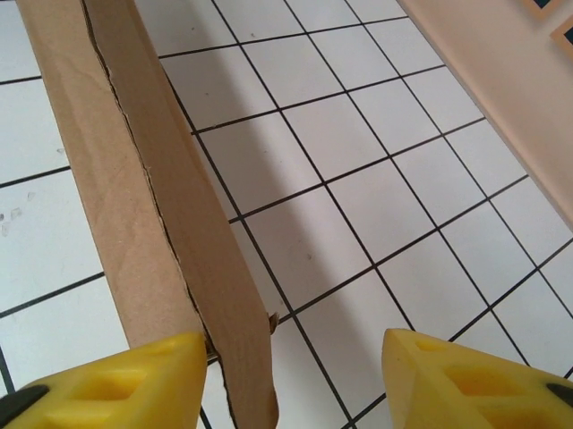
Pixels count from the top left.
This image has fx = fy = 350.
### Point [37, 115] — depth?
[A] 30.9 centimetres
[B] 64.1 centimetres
[A] 30.9 centimetres

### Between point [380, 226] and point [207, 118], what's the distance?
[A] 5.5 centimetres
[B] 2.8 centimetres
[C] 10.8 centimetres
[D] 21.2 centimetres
[D] 21.2 centimetres

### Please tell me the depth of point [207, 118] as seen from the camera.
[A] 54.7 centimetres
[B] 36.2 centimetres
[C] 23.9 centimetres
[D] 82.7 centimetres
[B] 36.2 centimetres

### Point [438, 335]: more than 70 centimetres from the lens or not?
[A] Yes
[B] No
[B] No

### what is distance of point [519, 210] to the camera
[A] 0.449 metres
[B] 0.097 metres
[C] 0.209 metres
[A] 0.449 metres

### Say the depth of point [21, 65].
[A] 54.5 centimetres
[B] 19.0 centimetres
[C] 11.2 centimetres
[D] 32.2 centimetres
[D] 32.2 centimetres

